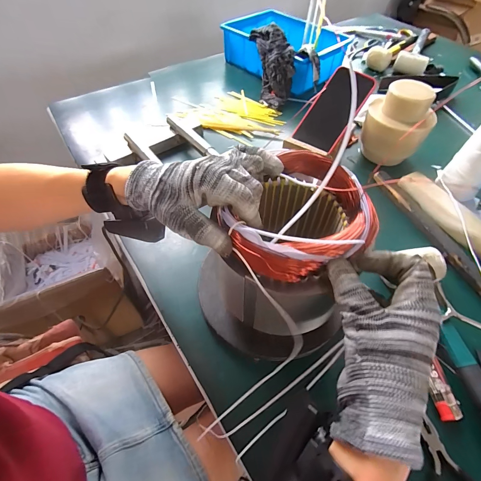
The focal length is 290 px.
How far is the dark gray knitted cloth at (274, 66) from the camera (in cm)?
66.8
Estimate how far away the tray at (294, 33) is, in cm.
74.6
